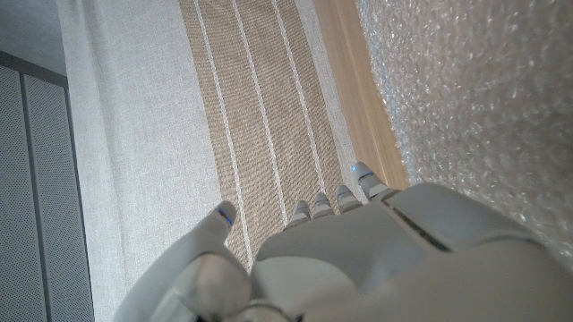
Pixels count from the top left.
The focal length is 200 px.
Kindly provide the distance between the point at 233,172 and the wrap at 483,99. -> Somewhere around 49.8 centimeters.
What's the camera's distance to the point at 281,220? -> Its depth is about 51.5 centimeters.
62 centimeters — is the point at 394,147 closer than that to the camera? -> yes
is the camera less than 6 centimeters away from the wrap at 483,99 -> no
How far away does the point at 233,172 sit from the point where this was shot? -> The point at 233,172 sits about 54.3 centimeters away.
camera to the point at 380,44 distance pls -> 21.5 centimeters from the camera.
